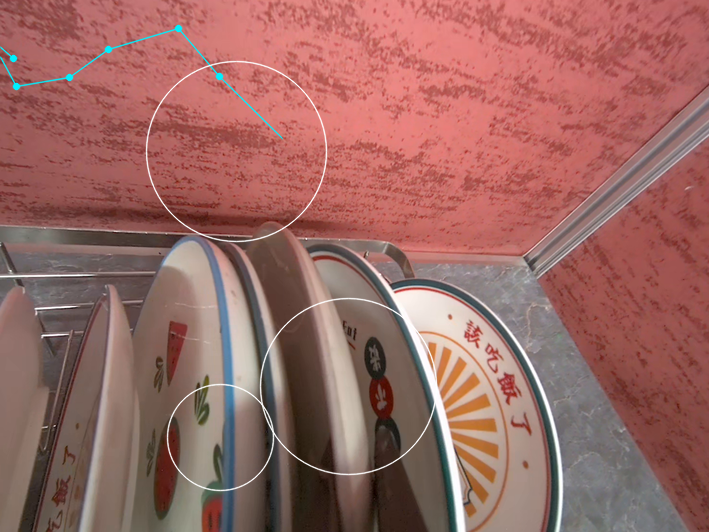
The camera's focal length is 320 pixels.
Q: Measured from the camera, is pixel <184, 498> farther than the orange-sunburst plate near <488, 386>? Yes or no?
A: no
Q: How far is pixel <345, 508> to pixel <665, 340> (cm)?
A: About 56.0 cm apart.
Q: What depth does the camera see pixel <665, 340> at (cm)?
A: It's 43.4 cm away.
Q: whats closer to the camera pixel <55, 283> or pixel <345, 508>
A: Closer: pixel <345, 508>
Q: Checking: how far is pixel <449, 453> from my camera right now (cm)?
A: Estimated at 9.5 cm.
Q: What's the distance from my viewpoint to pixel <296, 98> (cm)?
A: Looks like 26.6 cm.
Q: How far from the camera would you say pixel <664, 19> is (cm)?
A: Close to 29.4 cm.
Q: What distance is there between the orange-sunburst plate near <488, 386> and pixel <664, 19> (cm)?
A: Around 35.9 cm.
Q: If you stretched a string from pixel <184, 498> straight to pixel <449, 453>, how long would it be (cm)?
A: Approximately 10.6 cm.
